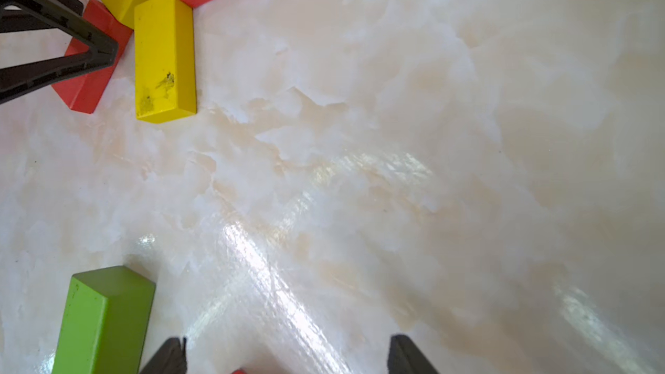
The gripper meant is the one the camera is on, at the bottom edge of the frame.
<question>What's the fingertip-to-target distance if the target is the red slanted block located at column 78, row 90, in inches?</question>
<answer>7.6</answer>
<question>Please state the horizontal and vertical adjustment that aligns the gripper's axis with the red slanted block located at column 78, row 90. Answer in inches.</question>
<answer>left by 4.9; up by 1.0</answer>
